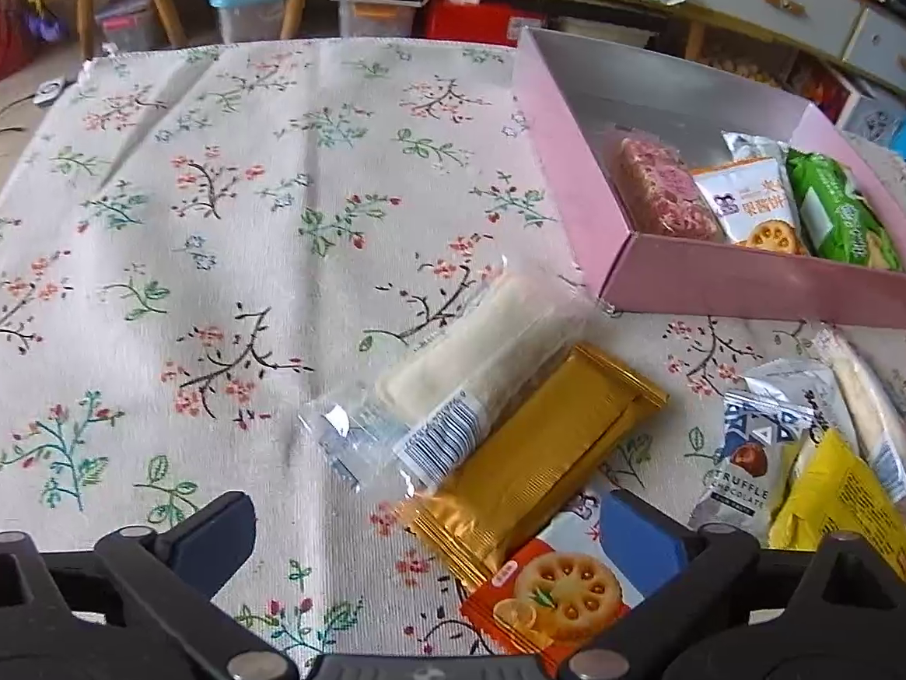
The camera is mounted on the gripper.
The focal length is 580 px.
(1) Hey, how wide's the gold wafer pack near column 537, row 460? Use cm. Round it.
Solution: My estimate is 3 cm.
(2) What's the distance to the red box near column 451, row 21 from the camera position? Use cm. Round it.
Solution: About 97 cm.
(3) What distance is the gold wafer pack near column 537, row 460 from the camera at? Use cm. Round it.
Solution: About 18 cm from the camera.
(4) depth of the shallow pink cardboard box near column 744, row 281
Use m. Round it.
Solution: Around 0.23 m.
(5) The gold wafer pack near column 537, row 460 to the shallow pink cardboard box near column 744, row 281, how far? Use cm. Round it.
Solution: roughly 13 cm
